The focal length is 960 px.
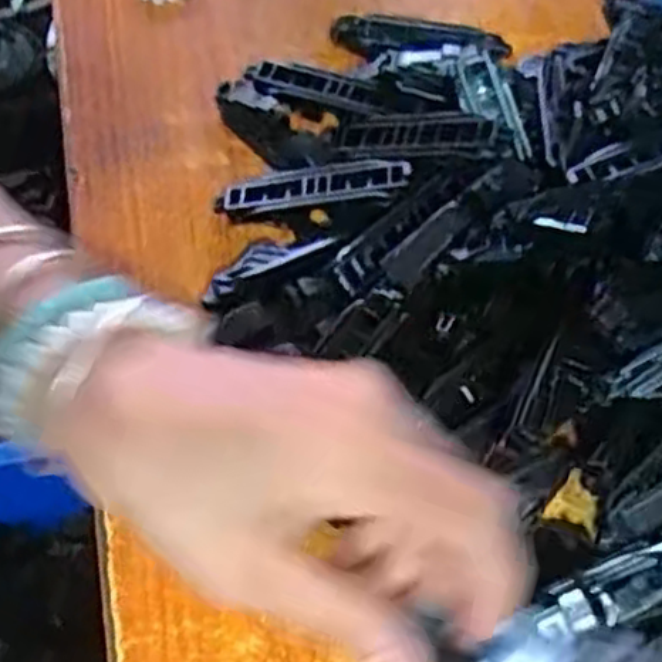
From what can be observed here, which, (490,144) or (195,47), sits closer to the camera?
(490,144)

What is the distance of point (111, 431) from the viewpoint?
243 mm

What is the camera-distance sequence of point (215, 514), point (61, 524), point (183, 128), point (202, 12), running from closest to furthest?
point (215, 514) → point (183, 128) → point (202, 12) → point (61, 524)

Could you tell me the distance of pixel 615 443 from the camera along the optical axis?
1.128 feet

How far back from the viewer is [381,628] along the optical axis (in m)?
0.245

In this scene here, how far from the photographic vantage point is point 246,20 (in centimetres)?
46.0

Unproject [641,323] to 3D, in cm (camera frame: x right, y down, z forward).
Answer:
(10.8, -0.3, 34.3)

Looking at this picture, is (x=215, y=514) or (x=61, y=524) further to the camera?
(x=61, y=524)

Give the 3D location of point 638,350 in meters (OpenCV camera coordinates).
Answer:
(0.106, 0.007, 0.340)

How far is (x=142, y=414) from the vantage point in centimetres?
23.9

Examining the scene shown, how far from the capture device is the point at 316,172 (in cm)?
38.7

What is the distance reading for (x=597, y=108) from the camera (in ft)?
1.273

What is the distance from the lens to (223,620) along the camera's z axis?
31.7cm

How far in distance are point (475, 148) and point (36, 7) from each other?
608 millimetres

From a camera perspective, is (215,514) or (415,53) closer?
(215,514)

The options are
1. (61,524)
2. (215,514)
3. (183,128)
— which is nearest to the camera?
(215,514)

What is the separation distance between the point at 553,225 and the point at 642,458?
8.7 centimetres

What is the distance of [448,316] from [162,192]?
0.445 ft

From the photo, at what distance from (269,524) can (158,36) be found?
29.1 cm

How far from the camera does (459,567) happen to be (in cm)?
23.3

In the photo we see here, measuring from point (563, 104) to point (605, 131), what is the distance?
2.8 centimetres

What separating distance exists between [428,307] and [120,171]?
5.85 inches

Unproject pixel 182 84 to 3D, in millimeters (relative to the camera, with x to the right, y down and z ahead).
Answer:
(-67, -112, 431)
